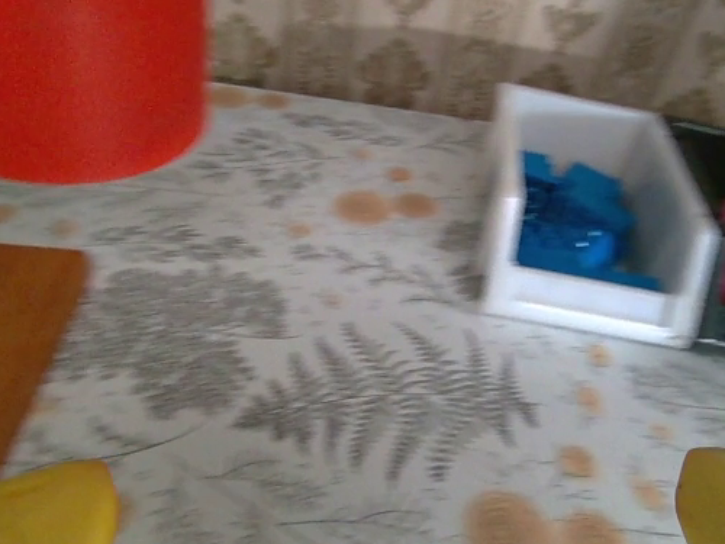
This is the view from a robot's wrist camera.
Which is nearest the camera out of the spot at column 44, row 158 and the spot at column 187, row 427? The spot at column 44, row 158
If you stretched a string from the spot at column 63, row 160 straight to the spot at column 482, row 434, how long would it be? Round it. 23 cm
Would you say the spot at column 454, row 13 lies more than 70 cm from where the camera is? (Y/N) N
Tell me the distance between the spot at column 183, row 42 and the spot at column 44, row 158. Round it. 5 cm
How far away does the spot at column 482, row 434 sit from the point where this was shot? Round it. 29 cm
What is the Euclidean distance between the spot at column 187, row 427 and the spot at column 454, row 13? Round it. 39 cm
Which is more close to camera, the spot at column 295, row 340 or the spot at column 183, row 42? The spot at column 183, row 42
